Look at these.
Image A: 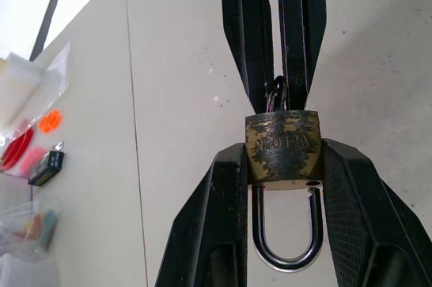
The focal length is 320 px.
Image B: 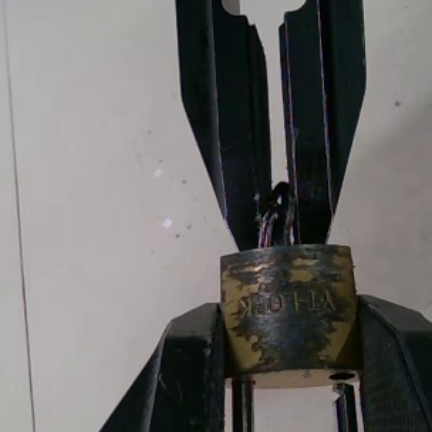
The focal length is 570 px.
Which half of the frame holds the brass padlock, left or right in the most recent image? right
